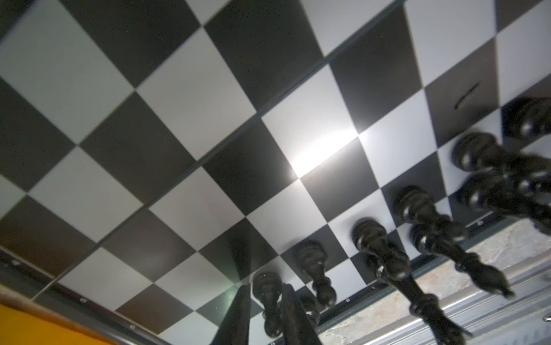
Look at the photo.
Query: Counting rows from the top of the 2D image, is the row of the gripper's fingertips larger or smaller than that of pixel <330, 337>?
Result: The row number is smaller for the gripper's fingertips.
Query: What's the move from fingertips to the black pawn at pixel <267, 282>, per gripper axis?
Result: 1 mm right, 4 mm up and 4 mm forward, gripper frame.
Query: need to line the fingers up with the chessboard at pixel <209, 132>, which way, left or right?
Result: I'm going with left.
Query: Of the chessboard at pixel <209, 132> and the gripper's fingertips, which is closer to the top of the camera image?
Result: The chessboard at pixel <209, 132> is nearer the top of the camera image than the gripper's fingertips.
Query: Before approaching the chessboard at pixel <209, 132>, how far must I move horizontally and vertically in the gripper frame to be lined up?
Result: The alignment correction needed for the chessboard at pixel <209, 132> in the end effector's frame is 19 mm left and 72 mm up.
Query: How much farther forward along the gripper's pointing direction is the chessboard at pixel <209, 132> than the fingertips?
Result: About 7 mm.
